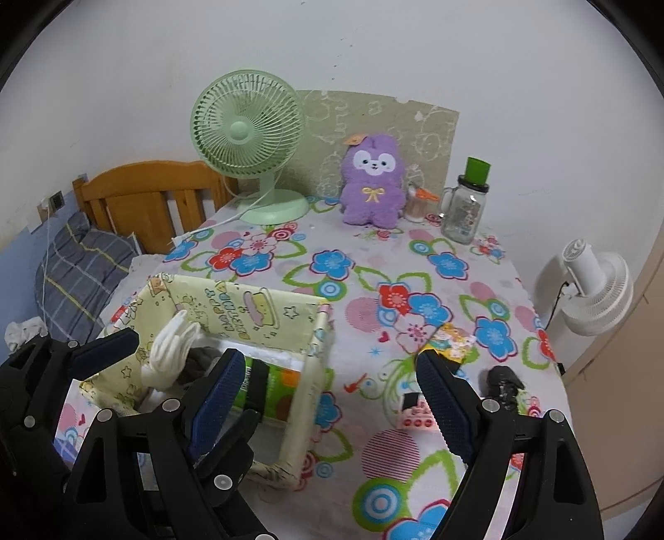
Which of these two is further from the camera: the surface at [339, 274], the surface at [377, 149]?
The surface at [377, 149]
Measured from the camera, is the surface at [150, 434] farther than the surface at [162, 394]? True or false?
False
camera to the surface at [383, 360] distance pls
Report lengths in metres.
About 0.290 m
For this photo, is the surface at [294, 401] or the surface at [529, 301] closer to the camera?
The surface at [294, 401]
